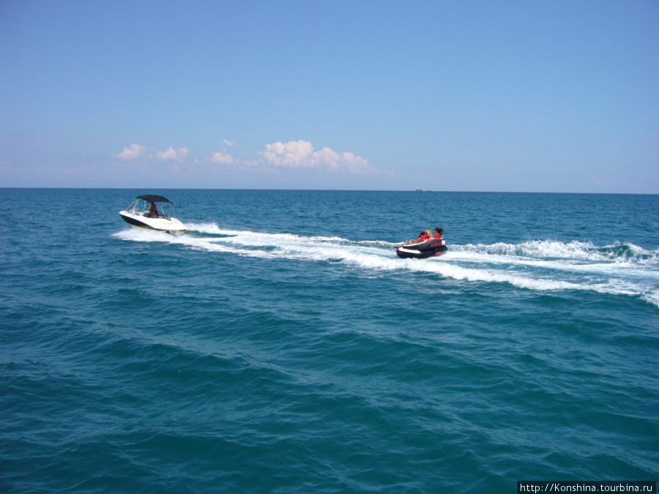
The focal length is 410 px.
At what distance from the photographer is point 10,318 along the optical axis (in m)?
16.0

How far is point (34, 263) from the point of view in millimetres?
26406

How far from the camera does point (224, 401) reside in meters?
10.2

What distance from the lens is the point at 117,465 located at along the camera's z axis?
26.2 feet

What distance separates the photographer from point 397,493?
281 inches

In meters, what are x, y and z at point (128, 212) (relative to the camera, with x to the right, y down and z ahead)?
(-19.14, -3.28, 39.22)

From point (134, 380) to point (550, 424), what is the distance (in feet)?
34.4

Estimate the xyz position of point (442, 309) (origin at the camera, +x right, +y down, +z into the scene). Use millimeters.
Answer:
(4696, 2584, 17094)

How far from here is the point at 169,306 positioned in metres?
17.8

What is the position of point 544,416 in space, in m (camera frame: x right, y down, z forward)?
(4.90, 3.87, 9.38)

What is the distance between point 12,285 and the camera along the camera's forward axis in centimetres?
2091

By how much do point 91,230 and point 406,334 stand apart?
4047cm

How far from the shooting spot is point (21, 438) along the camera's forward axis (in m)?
8.82

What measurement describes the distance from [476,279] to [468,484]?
15222 mm

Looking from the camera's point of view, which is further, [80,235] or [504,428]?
[80,235]

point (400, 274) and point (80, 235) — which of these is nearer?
point (400, 274)

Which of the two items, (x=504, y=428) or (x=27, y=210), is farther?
(x=27, y=210)

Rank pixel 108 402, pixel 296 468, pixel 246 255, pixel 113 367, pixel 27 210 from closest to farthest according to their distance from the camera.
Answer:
pixel 296 468, pixel 108 402, pixel 113 367, pixel 246 255, pixel 27 210

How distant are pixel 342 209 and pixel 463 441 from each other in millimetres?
71189

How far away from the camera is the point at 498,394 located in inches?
404

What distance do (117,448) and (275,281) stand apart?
1369 cm

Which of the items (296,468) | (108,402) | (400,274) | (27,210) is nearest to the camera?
(296,468)

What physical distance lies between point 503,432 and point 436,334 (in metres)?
5.57
